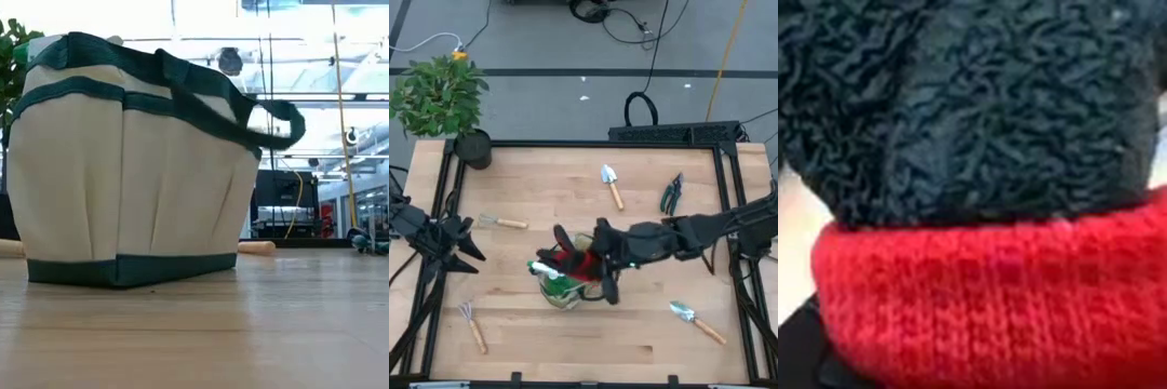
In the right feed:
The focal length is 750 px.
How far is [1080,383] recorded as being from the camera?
6.2 cm

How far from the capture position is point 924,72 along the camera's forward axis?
0.062 m

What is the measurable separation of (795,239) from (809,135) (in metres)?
0.496

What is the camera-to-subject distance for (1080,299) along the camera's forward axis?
0.061 metres

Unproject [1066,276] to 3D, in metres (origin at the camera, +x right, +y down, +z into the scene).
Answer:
(0.007, 0.006, 0.061)

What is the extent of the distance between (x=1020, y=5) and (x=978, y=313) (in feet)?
0.082

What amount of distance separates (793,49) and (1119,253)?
32mm

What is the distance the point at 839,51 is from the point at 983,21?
12 mm

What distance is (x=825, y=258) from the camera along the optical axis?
0.066 metres

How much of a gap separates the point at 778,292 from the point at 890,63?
47.5 cm

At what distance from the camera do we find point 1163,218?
6.5cm

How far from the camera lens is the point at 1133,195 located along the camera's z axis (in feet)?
0.211

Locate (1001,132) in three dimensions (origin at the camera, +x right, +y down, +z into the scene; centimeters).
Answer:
(0.2, -0.5, 6.2)

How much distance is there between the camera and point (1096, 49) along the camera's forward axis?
60 millimetres

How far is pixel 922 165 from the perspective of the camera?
0.206 feet

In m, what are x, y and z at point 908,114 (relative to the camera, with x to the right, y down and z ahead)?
(-0.006, -0.007, 0.063)

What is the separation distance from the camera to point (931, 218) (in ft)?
0.206
